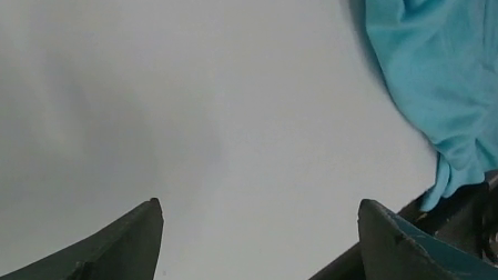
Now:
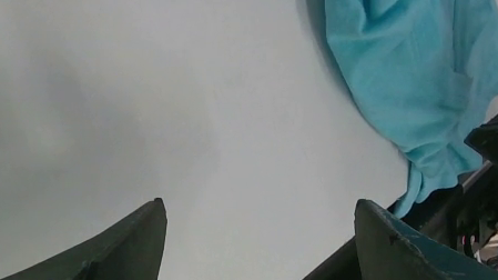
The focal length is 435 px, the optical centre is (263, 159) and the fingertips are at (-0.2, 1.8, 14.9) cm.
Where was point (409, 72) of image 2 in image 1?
[442, 65]
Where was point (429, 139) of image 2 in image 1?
[459, 131]
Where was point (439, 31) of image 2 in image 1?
[471, 27]
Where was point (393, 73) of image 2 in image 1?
[426, 65]
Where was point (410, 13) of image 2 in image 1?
[446, 7]
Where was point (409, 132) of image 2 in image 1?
[440, 124]
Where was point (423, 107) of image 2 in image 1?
[453, 100]
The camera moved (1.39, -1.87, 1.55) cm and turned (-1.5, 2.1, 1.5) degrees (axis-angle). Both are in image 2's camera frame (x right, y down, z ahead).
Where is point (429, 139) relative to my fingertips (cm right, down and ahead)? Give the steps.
Match in image 1: (459, 131)
Lens distortion: small
Corrected for the turn = (459, 131) rotated by (1.5, -2.1, -1.5) degrees = (440, 115)
Disparity in y = 115 - 139 = -24 px
Pixels from centre = 115 - 159 = -44 px
Depth = (focal length * move down - pixels from centre * move ahead) / disparity = (435 * (-1.87) - (-44) * 1.55) / (-24) = (-813.45 - (-68.2)) / (-24) = -745.25 / (-24) = 31.1 cm
Right of the camera = (x - centre x) * depth / focal length = (429 - 263) * 31.1 / 435 = 11.9 cm
Down from the camera = (y - centre y) * depth / focal length = (139 - 159) * 31.1 / 435 = -1.4 cm
Offset = (right, down, depth) - fingertips = (11.9, -1.4, 31.1) - (-0.2, 1.8, 14.9) = (12.1, -3.2, 16.2) cm
Would the fingertips close on that exact spot? no
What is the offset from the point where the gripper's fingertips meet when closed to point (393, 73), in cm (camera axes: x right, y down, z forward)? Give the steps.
Match in image 1: (426, 65)
Lens distortion: small
Corrected for the turn = (426, 65) rotated by (1.5, -2.1, -1.5) degrees = (406, 50)
Disparity in y = 50 - 73 = -23 px
Pixels from centre = 50 - 159 = -109 px
Depth = (focal length * move down - pixels from centre * move ahead) / disparity = (435 * (-1.87) - (-109) * 1.55) / (-23) = (-813.45 - (-168.95)) / (-23) = -644.5 / (-23) = 28.0 cm
Right of the camera = (x - centre x) * depth / focal length = (393 - 263) * 28.0 / 435 = 8.4 cm
Down from the camera = (y - centre y) * depth / focal length = (73 - 159) * 28.0 / 435 = -5.5 cm
Offset = (right, down, depth) - fingertips = (8.4, -5.5, 28.0) - (-0.2, 1.8, 14.9) = (8.6, -7.3, 13.1) cm
Would the fingertips close on that exact spot? no
